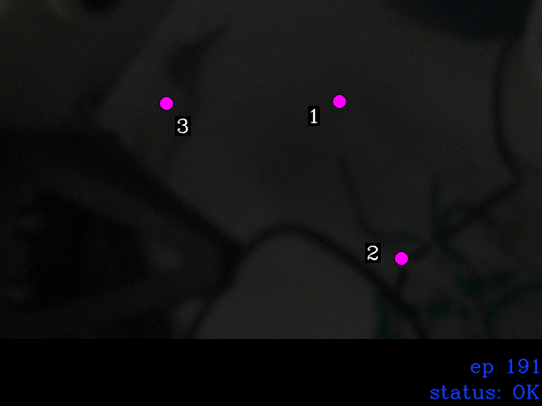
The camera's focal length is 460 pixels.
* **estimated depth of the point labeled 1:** 33.5 cm
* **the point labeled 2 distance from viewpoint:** 25.8 cm
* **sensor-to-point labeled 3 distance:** 46.7 cm
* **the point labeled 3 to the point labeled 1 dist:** 19.7 cm
